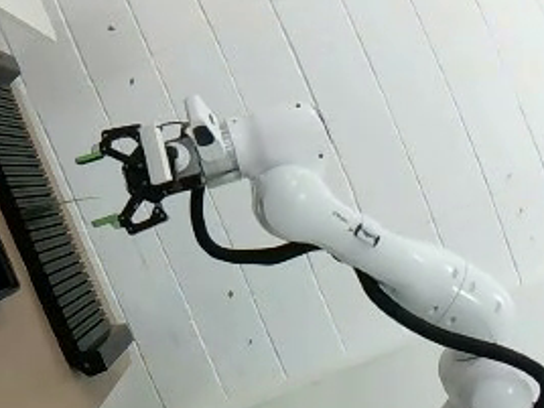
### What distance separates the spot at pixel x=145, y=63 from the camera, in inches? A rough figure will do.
roughly 85 in

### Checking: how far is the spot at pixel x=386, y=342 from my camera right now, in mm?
roughly 2167 mm

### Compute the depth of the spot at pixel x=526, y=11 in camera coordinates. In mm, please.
roughly 2183 mm

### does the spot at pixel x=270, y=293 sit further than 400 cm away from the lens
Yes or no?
no

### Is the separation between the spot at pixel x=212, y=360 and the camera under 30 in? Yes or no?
no

